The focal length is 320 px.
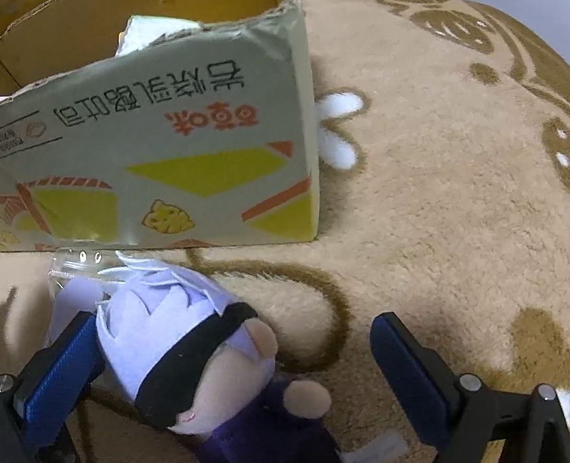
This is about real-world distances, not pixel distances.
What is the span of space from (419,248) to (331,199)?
0.166 feet

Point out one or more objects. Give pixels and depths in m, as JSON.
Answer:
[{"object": "doll", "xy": [217, 370], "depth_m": 0.082}, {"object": "blanket", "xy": [471, 241], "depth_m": 0.141}, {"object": "plastic bag", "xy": [72, 283], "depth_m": 0.141}, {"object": "box", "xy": [134, 149], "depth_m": 0.088}]

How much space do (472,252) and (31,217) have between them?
0.723ft

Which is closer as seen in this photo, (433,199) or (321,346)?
(321,346)

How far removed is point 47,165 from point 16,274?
0.131 metres

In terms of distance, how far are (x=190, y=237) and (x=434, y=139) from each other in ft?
0.480

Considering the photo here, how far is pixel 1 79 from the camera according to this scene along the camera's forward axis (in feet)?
0.533

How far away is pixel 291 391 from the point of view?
0.089 metres

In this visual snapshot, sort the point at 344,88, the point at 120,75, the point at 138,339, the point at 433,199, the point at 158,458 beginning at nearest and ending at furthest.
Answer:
the point at 120,75
the point at 138,339
the point at 158,458
the point at 433,199
the point at 344,88

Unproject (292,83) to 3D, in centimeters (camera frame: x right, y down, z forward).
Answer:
(0.3, -3.5, 7.2)

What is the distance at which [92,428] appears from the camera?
116 millimetres

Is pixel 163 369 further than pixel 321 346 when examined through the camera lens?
No

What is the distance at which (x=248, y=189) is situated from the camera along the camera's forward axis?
11.1 cm

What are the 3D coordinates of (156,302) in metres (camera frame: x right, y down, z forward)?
(-0.040, 0.023, 0.094)

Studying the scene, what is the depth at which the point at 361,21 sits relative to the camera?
241 mm

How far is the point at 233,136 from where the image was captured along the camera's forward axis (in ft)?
0.286

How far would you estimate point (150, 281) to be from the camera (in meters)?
0.097

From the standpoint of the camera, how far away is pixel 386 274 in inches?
5.47
